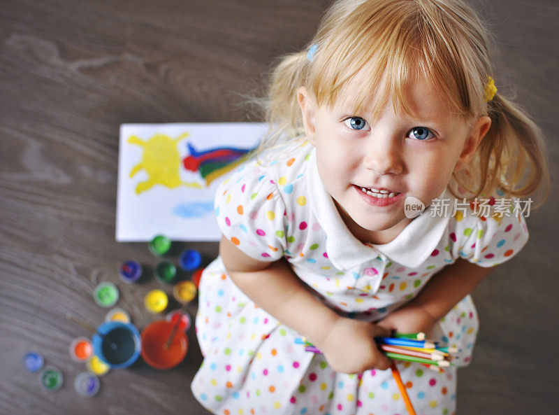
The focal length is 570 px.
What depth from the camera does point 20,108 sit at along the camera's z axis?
1.19 meters

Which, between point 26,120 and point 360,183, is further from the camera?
point 26,120

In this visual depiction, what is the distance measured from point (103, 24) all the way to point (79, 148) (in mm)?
292

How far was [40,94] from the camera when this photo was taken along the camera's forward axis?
1.20 metres

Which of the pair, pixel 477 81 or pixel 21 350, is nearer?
pixel 477 81

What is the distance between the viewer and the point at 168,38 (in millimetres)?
1239

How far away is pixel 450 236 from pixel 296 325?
24 cm

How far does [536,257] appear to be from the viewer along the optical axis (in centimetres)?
110

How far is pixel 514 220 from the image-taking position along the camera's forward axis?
702 mm

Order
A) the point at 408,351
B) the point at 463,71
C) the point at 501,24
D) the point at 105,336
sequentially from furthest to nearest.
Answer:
1. the point at 501,24
2. the point at 105,336
3. the point at 408,351
4. the point at 463,71

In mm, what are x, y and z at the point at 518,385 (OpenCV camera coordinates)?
(441, 327, 1044)

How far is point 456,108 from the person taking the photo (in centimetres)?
52

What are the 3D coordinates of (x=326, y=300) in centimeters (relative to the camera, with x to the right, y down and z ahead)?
(7, 13, 82)

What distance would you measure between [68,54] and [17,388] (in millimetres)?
688

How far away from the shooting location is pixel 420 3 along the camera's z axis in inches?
20.3

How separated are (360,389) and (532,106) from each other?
73 cm

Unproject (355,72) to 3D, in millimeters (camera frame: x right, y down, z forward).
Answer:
(69, -123, 517)

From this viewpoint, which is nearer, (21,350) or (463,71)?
(463,71)

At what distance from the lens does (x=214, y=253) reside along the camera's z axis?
1098 mm

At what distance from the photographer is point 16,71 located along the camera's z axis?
1217 mm

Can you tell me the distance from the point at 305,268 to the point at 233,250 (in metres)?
0.10

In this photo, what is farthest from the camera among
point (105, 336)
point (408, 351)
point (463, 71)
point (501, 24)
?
point (501, 24)

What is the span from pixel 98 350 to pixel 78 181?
346mm
